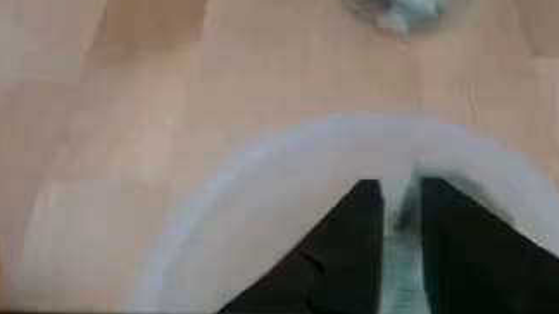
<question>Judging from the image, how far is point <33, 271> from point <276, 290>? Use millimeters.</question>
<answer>I'd say 150 millimeters.</answer>
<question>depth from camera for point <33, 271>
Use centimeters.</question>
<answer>Depth: 19.2 centimeters.</answer>
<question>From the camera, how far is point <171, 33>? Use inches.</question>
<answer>Roughly 9.7 inches.</answer>
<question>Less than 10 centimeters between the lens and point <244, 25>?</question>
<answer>Nope.</answer>
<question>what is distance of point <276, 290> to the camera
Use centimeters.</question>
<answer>Approximately 6.7 centimeters.</answer>
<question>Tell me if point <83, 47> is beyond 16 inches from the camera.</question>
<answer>Nope.</answer>
